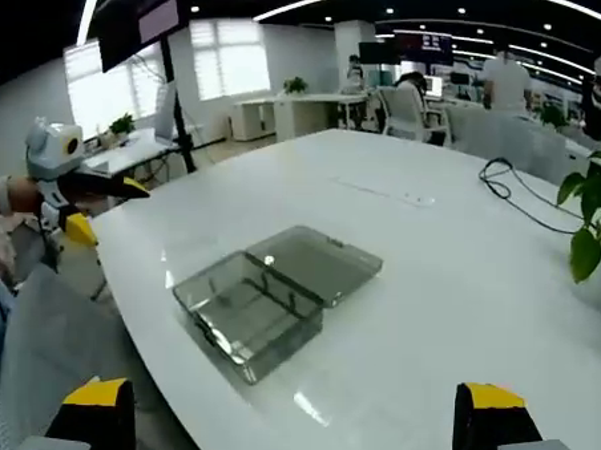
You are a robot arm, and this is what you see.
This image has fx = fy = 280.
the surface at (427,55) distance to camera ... 2.164 m
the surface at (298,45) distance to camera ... 5.262 m
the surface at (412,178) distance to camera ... 0.711 m
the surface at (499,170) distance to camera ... 0.788 m
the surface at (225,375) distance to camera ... 0.262 m
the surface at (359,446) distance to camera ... 0.184 m
